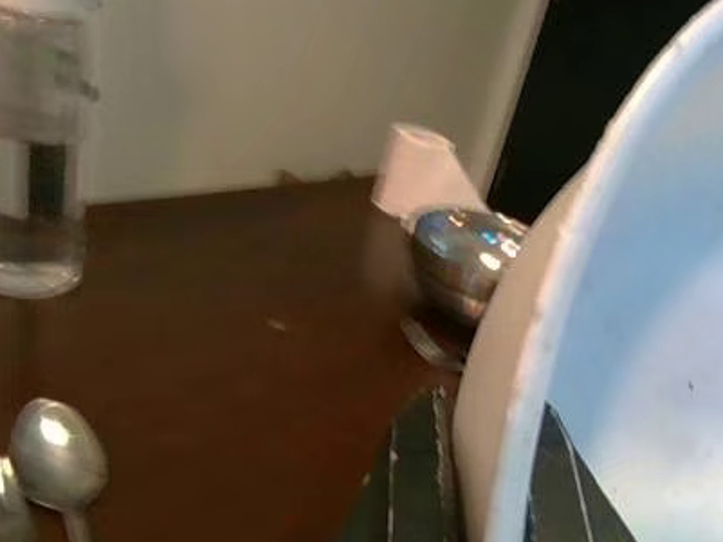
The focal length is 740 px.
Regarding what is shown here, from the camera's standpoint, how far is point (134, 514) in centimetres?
36.7

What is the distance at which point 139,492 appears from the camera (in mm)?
382

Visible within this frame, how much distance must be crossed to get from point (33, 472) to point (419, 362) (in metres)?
0.294

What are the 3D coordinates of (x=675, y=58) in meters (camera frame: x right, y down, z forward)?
(0.030, -0.021, 0.071)

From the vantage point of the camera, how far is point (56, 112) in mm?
492

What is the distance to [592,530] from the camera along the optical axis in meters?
0.070

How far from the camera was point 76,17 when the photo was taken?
47.9 cm

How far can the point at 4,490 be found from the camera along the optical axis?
0.356 metres

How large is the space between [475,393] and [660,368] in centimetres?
6.3

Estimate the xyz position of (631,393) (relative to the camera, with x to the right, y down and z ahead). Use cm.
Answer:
(4.7, 2.1, 12.6)

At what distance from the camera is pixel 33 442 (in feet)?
1.216

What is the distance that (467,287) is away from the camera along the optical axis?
595 millimetres

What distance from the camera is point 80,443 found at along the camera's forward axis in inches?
15.00

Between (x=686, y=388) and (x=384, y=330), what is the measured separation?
1.576ft

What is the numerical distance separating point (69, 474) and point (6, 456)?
43 millimetres

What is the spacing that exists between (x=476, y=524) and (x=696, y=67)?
5.0 centimetres

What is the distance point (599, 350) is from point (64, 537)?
304 millimetres

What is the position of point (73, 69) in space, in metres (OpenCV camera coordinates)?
(-0.184, -0.128, 0.492)
